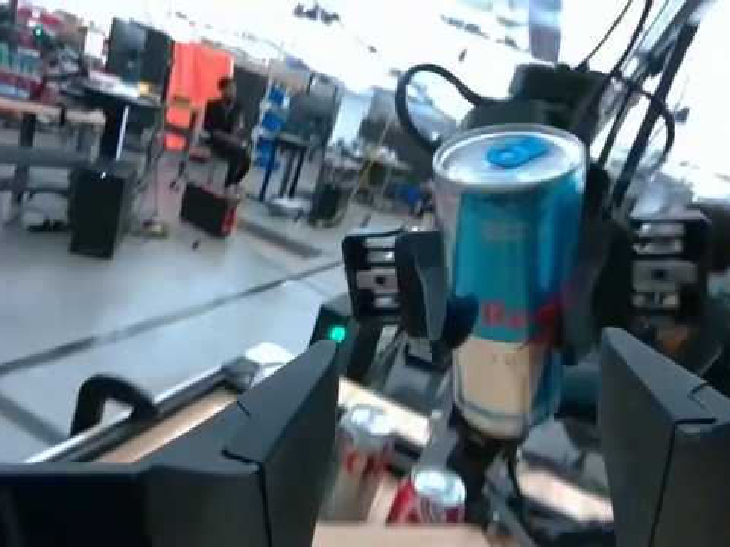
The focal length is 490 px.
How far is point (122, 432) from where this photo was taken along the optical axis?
1.866 ft

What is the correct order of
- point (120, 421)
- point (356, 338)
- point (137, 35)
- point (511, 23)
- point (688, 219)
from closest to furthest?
point (688, 219) < point (120, 421) < point (356, 338) < point (137, 35) < point (511, 23)

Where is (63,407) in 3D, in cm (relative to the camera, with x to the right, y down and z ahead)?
(-113.6, 50.8, 189.0)

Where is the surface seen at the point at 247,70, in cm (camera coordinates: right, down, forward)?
(-117.1, -202.9, 497.7)

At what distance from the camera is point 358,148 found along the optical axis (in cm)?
548.6

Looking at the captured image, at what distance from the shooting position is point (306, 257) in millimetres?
4807

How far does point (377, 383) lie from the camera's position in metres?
2.560

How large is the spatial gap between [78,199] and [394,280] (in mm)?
3559

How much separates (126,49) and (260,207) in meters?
2.131

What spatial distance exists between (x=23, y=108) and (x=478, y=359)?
364.1cm

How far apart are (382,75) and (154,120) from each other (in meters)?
2.410

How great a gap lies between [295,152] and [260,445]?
5.568 meters

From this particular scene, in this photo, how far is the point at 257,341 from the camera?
2929 mm

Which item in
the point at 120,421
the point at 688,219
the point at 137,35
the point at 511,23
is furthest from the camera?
the point at 511,23

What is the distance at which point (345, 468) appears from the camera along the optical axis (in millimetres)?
520

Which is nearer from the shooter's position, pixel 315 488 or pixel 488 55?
pixel 315 488

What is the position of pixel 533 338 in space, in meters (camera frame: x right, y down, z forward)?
(0.066, 0.025, 0.191)

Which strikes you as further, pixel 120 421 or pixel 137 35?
pixel 137 35

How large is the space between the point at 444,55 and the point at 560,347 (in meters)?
5.601

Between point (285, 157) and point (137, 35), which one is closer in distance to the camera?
point (137, 35)

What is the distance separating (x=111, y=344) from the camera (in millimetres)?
2422

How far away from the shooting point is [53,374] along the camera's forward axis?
2064mm

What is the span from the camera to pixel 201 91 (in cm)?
494.6
